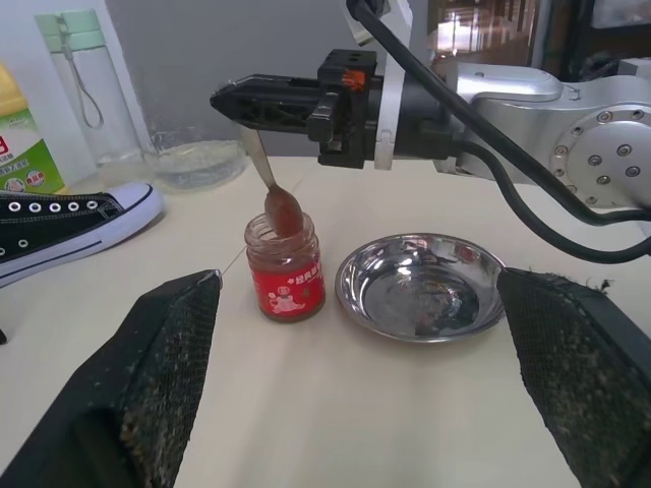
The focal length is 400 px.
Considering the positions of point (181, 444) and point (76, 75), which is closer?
point (181, 444)

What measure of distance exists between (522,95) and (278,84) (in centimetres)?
12.4

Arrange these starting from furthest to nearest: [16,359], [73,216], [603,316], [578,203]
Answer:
[73,216] → [16,359] → [578,203] → [603,316]

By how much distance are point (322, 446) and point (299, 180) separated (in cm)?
41.8

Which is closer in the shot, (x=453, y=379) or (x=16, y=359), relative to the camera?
(x=453, y=379)

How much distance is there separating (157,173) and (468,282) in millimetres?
455

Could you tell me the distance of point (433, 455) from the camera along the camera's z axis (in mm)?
225

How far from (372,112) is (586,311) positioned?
16.2cm

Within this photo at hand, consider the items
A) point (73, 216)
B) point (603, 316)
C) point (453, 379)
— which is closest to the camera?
point (603, 316)

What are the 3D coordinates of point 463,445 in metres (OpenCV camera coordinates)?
(0.079, 0.112, 0.228)

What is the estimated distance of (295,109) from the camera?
20.9 cm

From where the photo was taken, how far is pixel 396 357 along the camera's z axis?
0.945ft

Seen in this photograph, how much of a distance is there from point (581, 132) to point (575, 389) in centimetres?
16.3

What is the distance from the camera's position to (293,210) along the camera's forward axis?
287 mm

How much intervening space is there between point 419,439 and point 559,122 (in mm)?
187

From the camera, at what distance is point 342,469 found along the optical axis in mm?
225

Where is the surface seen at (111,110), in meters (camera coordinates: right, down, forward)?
(-0.299, -0.197, 0.561)

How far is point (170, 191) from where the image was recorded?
60.0 cm

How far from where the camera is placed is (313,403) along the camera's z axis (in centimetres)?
26.4

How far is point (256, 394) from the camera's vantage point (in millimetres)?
274

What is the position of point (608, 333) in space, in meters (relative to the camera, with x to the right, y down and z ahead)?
(0.045, 0.013, 0.063)

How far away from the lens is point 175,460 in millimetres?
70

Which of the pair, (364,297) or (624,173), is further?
(364,297)
